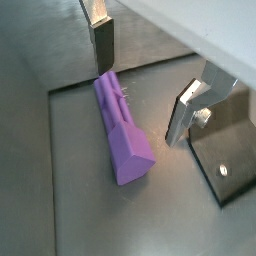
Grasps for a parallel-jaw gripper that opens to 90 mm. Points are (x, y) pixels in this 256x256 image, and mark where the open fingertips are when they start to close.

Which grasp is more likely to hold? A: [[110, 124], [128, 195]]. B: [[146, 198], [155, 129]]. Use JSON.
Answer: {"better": "A", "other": "slips"}

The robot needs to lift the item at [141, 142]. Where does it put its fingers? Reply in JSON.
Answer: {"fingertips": [[118, 188], [132, 122]]}

